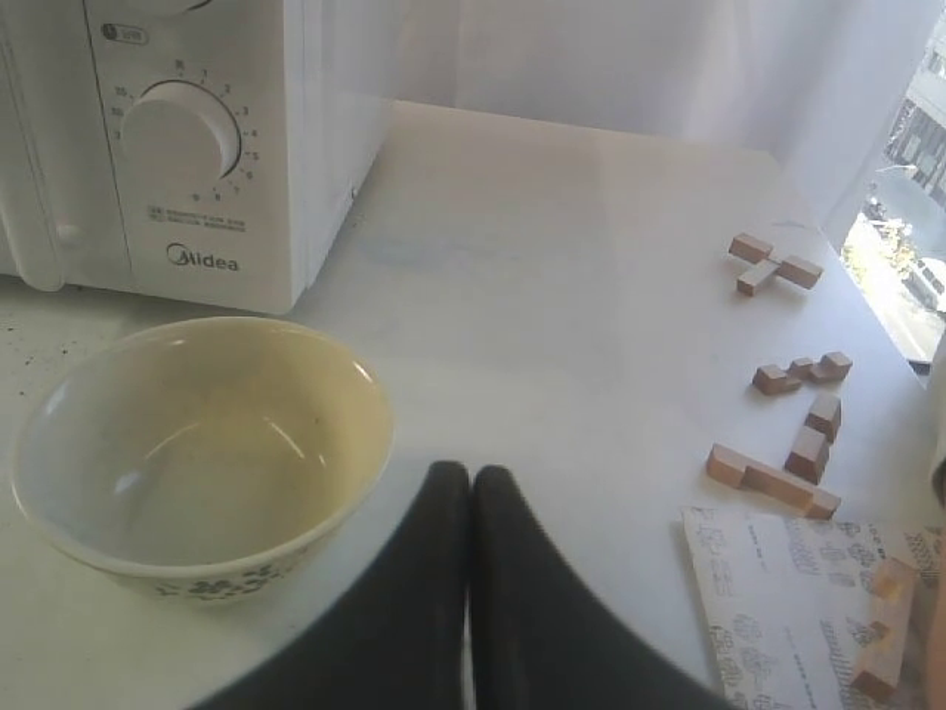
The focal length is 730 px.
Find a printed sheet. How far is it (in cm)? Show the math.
Pixel: (798, 592)
Edges: (703, 607), (908, 625)
Size in the image = sqrt((908 - 703)**2 + (625 - 607)**2) = 206 px
Real size ~ 7.6 cm
Depth = focal length * real size / size in the image = 730 * 7.6 / 206 = 26.9 cm
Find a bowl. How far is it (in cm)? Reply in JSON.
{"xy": [200, 443], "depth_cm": 31.9}
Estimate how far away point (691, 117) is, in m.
0.752
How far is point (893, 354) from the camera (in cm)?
44.6
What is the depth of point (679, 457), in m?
0.357
